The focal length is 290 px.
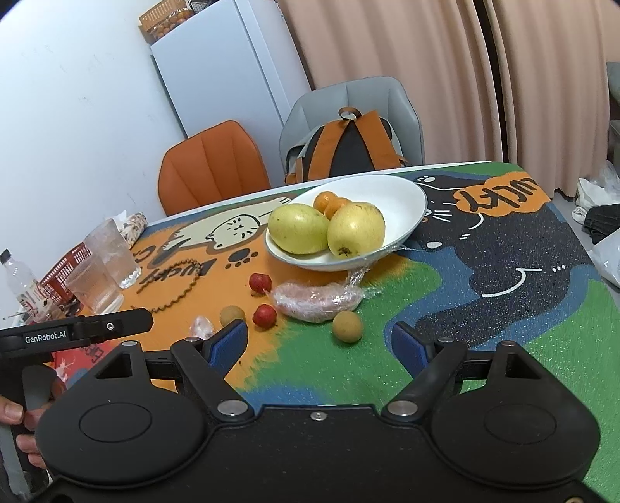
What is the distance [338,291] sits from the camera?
273mm

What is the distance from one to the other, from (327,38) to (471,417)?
1651 millimetres

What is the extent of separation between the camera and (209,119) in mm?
1139

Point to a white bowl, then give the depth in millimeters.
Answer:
[403, 201], 365 millimeters

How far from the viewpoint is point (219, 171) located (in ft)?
3.786

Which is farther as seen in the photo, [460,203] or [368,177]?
[368,177]

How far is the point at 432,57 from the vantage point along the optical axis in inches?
44.29

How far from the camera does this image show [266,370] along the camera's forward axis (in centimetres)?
24.9

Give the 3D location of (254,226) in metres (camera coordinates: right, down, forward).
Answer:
(-0.112, -0.050, 0.499)

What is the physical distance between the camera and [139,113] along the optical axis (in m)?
0.970

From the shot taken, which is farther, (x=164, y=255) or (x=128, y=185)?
(x=128, y=185)

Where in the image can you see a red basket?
(64,271)

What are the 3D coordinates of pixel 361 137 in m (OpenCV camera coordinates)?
(0.121, -0.330, 0.758)

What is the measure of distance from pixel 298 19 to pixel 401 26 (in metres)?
0.531

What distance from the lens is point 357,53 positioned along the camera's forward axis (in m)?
1.227

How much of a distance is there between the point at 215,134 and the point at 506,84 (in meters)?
1.460

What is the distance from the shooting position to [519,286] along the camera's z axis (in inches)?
8.90

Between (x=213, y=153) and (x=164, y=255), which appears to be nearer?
(x=164, y=255)

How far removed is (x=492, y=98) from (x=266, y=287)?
151.0cm
